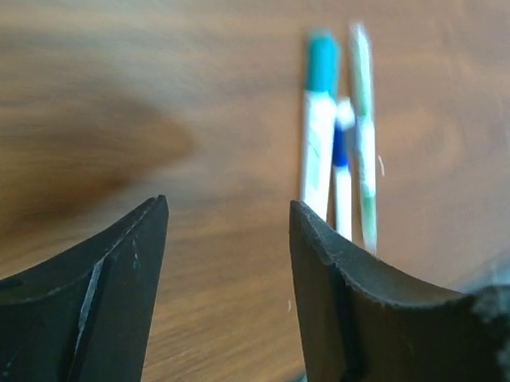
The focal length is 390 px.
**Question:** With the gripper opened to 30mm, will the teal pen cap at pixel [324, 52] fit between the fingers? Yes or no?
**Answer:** yes

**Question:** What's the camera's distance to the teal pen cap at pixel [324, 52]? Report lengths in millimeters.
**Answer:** 192

